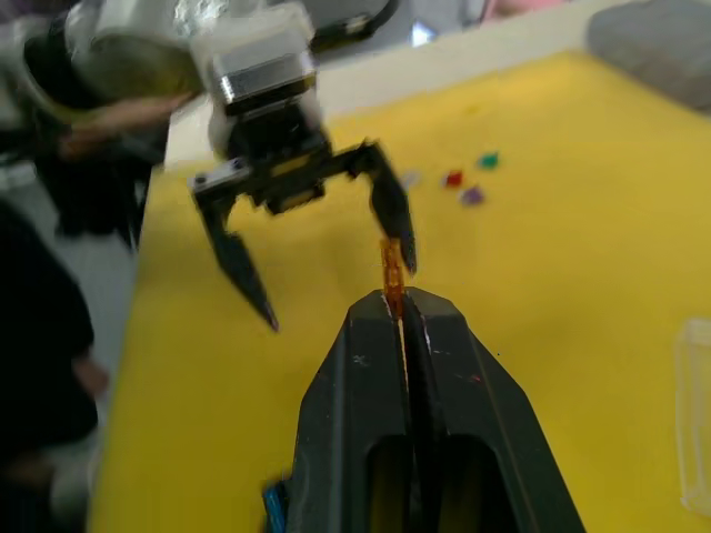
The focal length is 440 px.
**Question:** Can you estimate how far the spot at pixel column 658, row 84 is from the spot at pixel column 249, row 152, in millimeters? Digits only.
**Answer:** 486

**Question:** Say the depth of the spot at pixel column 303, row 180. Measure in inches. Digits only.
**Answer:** 9.2

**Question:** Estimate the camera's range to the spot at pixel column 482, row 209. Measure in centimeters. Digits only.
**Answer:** 36.6

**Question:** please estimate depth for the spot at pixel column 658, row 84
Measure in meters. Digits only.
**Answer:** 0.477

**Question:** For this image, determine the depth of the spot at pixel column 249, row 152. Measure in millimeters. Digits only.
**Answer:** 211

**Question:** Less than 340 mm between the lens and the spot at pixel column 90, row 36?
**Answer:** yes

